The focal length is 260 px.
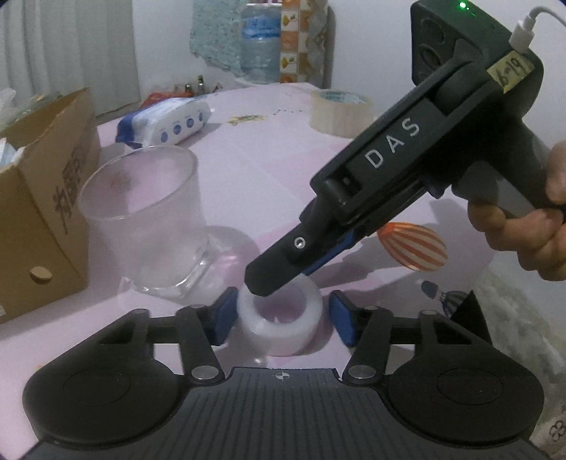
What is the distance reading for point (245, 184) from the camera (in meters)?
0.255

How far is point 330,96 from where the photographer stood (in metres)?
0.377

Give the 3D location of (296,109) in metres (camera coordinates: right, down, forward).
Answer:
(0.020, -0.220, 0.433)

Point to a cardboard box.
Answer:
(42, 198)

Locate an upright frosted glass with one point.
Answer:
[142, 219]

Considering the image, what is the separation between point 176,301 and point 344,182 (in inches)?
5.25

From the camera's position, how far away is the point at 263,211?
22.5 centimetres

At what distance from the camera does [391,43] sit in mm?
691

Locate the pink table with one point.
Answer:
(269, 159)

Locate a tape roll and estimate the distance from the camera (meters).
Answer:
[341,111], 0.323 meters

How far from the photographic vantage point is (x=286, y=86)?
0.569m

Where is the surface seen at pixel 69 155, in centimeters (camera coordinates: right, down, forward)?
(-19.4, -7.1, 17.3)

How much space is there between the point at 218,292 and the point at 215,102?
1.435 ft

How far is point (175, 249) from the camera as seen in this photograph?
5.44 inches

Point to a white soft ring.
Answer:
(279,328)

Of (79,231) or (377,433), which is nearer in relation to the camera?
(377,433)

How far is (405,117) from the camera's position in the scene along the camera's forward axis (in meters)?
0.065

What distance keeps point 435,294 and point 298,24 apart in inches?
41.79

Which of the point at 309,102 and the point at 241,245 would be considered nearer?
the point at 241,245

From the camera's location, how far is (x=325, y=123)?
34.2 cm

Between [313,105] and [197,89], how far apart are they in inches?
83.83
